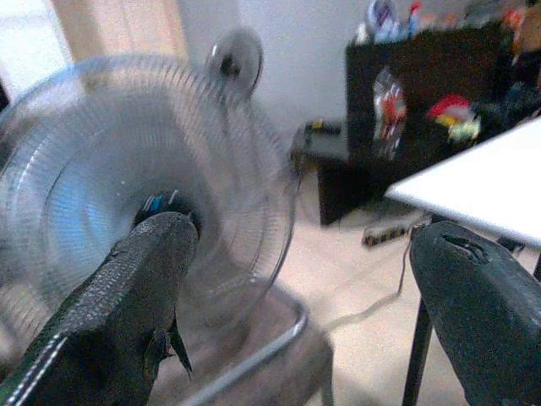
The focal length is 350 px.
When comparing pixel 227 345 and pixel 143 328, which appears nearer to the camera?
pixel 143 328

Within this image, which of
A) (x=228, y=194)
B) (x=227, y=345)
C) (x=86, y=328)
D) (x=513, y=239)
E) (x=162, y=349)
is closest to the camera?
(x=86, y=328)

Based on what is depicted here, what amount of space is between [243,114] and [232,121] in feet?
0.067

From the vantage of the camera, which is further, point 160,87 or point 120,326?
point 160,87

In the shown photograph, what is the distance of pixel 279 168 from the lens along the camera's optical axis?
53.7 centimetres

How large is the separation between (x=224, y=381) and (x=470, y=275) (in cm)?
59.1

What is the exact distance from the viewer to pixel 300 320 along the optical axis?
26.16 inches

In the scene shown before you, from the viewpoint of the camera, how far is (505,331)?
0.202 ft

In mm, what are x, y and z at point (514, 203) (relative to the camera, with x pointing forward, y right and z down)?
(455, 316, 0)

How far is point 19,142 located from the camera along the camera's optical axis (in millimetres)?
385

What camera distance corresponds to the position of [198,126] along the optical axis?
461mm

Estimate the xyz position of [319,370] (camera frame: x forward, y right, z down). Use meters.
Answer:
(0.648, 0.085, 0.315)

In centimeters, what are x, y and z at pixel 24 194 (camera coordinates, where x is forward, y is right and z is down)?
(39.4, -28.7, -1.1)

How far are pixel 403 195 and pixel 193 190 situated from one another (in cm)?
30.4

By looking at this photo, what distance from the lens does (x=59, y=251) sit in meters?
0.416

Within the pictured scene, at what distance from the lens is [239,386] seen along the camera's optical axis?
1.883ft

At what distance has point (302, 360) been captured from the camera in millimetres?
622

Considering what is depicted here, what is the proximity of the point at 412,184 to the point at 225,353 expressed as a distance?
0.439m

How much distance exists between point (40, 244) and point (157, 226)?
0.413 metres

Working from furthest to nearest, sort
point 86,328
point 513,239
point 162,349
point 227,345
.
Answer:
point 227,345 > point 513,239 > point 162,349 > point 86,328

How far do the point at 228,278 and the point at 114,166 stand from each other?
0.798 ft

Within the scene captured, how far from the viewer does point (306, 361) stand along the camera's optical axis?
0.626m

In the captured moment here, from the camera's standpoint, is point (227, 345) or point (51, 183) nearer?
point (51, 183)
